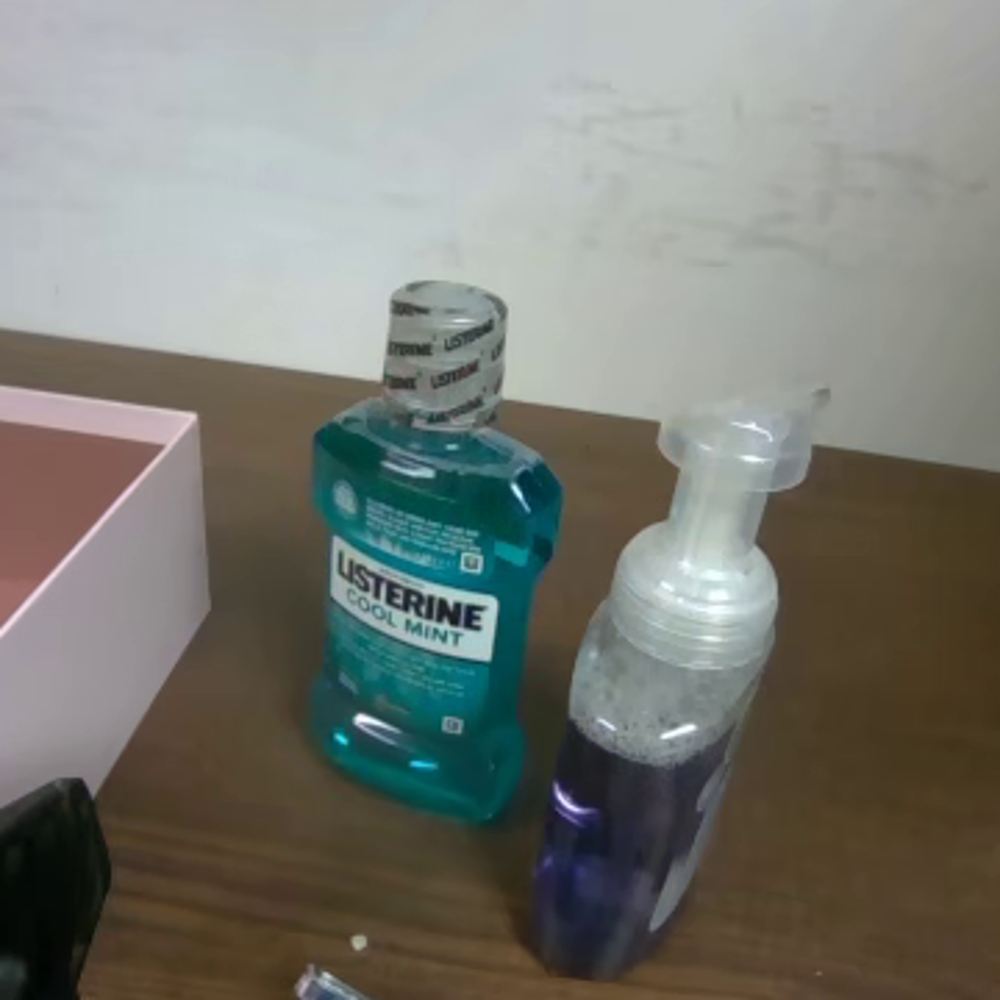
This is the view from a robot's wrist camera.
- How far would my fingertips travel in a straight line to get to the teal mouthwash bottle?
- 15.6 centimetres.
